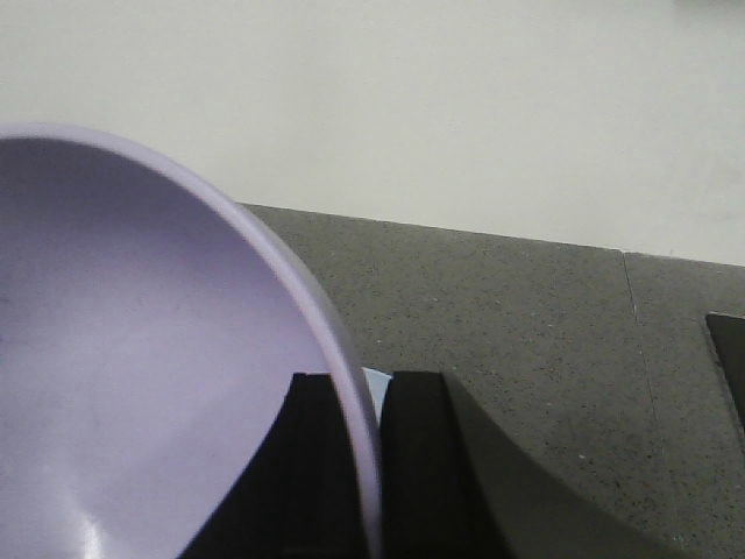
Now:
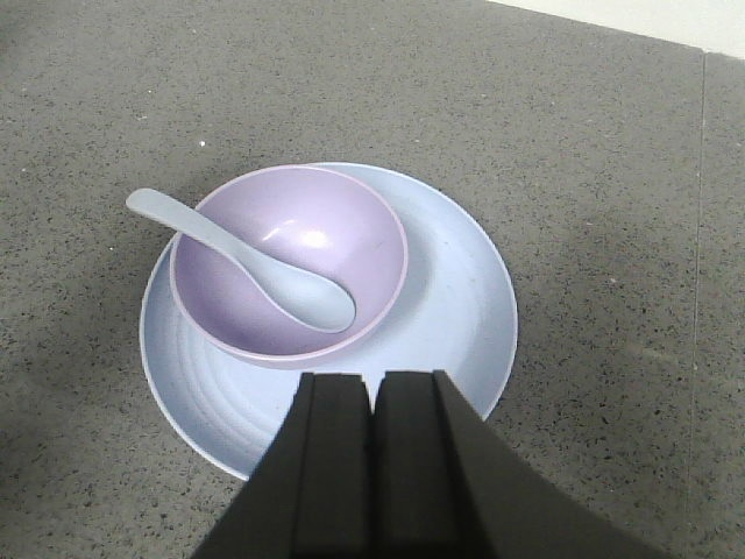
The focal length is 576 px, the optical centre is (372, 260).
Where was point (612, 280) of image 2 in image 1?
[581, 456]
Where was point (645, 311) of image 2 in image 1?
[619, 485]
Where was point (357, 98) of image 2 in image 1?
hidden
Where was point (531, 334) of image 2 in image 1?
hidden
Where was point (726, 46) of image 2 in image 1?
[640, 246]
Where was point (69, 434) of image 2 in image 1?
out of view
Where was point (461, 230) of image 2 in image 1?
hidden
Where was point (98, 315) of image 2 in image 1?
hidden
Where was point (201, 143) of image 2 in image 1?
hidden
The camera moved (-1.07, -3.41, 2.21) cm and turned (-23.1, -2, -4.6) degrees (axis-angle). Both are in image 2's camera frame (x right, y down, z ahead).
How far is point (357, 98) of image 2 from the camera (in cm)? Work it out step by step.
Match in image 1: hidden, so can't triangulate
Depth ≈ 49.4 cm
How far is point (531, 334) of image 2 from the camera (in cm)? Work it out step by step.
Match in image 1: hidden, so can't triangulate
Depth ≈ 37.0 cm
